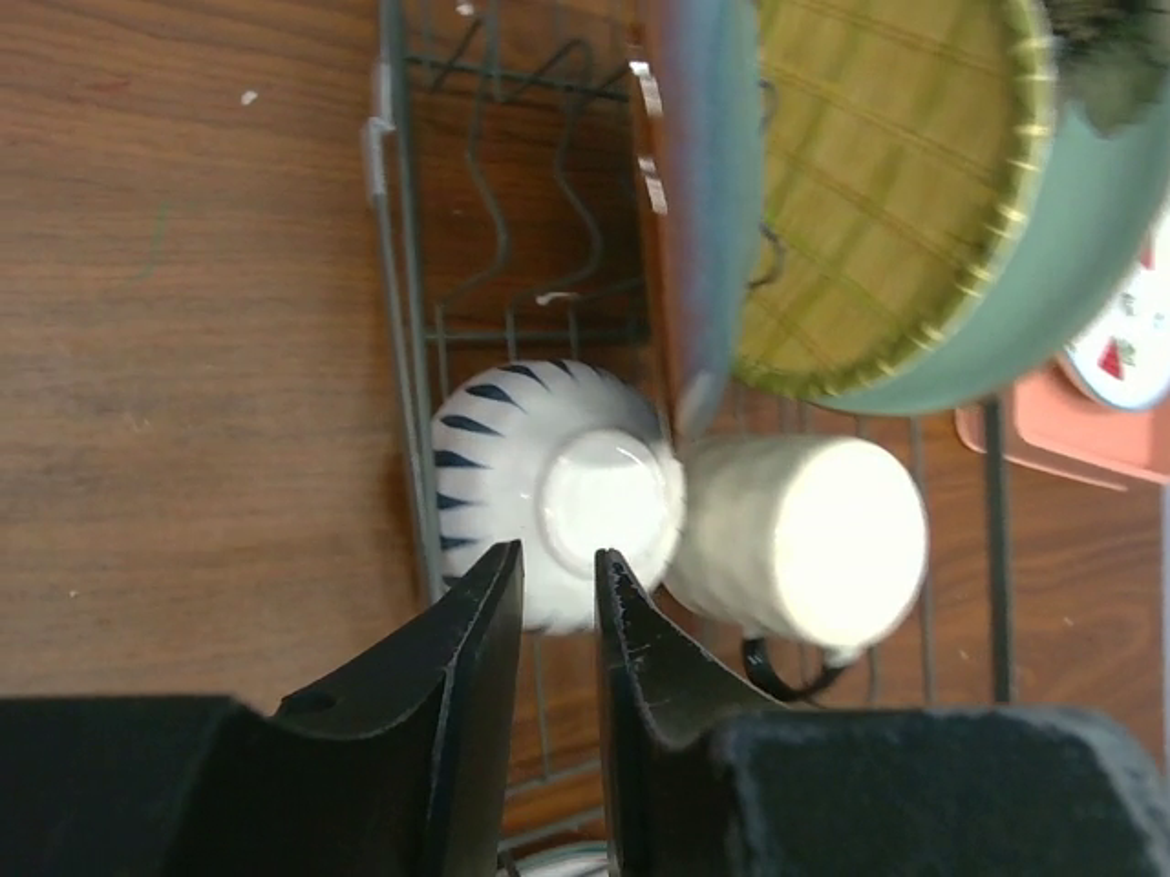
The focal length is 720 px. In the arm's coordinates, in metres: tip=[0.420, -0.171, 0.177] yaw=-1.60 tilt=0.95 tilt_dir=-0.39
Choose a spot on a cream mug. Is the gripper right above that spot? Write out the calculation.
Cream mug: at (807, 543)
Where the gripper would land: (419, 520)
Gap right in the image ≈ 0.130 m
Gap up in the image ≈ -0.008 m
Image right, in the arm's axes = (cos(yaw), sin(yaw)) = (cos(-1.60), sin(-1.60)) = (-0.029, -1.000)
Image up, in the arm's axes = (-sin(yaw), cos(yaw)) = (1.000, -0.029)
Move = gap right × image right + gap up × image up = 0.130 × (-0.029, -1.000) + (-0.008) × (1.000, -0.029) = (-0.012, -0.130) m
Goal = tip + move = (0.420, -0.171) + (-0.012, -0.130) = (0.408, -0.301) m
Distance to move = √((-0.012)² + (-0.130)²) = 0.131 m
Lined up (within 0.02 m)? 0.131 ≥ 0.02, so no
